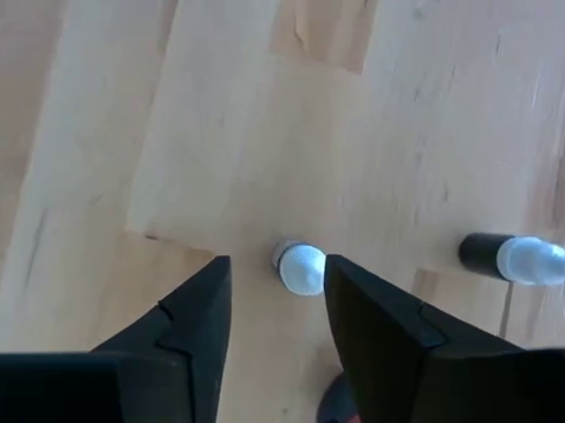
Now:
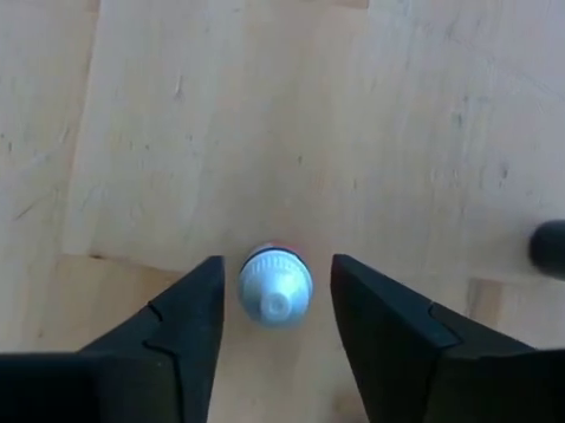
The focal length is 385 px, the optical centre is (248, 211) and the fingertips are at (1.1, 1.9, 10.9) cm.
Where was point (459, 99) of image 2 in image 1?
[419, 143]
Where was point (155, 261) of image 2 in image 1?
[195, 243]
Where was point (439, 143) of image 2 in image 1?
[403, 173]
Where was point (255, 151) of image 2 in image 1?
[274, 167]
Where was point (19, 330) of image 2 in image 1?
[88, 290]
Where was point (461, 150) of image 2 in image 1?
[418, 179]
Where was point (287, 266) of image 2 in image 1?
[298, 254]
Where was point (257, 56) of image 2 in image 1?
[280, 99]
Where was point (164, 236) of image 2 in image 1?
[203, 224]
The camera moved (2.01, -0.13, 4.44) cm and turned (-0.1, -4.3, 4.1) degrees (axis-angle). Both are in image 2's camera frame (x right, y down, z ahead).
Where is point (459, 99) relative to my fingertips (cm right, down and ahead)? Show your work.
Same point in image 1: (419, 143)
Lens distortion: small
With the camera's turn undone = (419, 143) rotated by (0.1, 4.3, -4.1) degrees = (449, 126)
Shift in y = 126 - 99 = 27 px
Pixels from centre = 126 - 211 = -85 px
Depth = (focal length * move down - pixels from centre * move ahead) / shift = (385 * (-0.13) - (-85) * 4.44) / 27 = (-50.05 - (-377.4)) / 27 = 327.35 / 27 = 12.1 cm
Right of the camera = (x - centre x) * depth / focal length = (459 - 248) * 12.1 / 385 = 6.6 cm
Down from the camera = (y - centre y) * depth / focal length = (99 - 211) * 12.1 / 385 = -3.5 cm
Offset = (right, down, depth) - fingertips = (6.6, -3.5, 12.1) - (1.1, 1.9, 10.9) = (5.5, -5.4, 1.2) cm
Would the fingertips close on that exact spot? no
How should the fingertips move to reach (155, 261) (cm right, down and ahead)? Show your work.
Same point in image 1: (195, 243)
Lens distortion: small
With the camera's turn undone = (195, 243) rotated by (0.1, 4.3, -4.1) degrees = (227, 245)
Shift in x = 227 - 155 = 72 px
Pixels from centre = 227 - 248 = -21 px
Depth = (focal length * move right - pixels from centre * move ahead) / shift = (385 * 2.01 - (-21) * 4.44) / 72 = (773.85 - (-93.24)) / 72 = 867.09 / 72 = 12.0 cm
Right of the camera = (x - centre x) * depth / focal length = (155 - 248) * 12.0 / 385 = -2.9 cm
Down from the camera = (y - centre y) * depth / focal length = (261 - 211) * 12.0 / 385 = 1.6 cm
Offset = (right, down, depth) - fingertips = (-2.9, 1.6, 12.0) - (1.1, 1.9, 10.9) = (-4.0, -0.3, 1.1) cm
Would the fingertips close on that exact spot? maybe
